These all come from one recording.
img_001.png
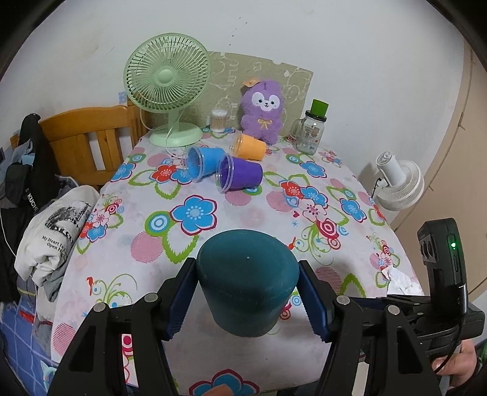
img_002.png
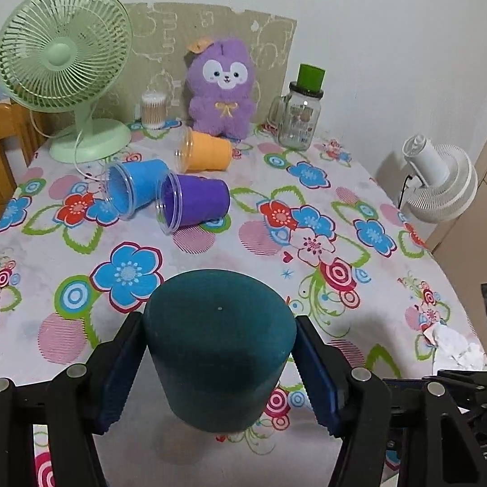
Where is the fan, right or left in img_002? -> right
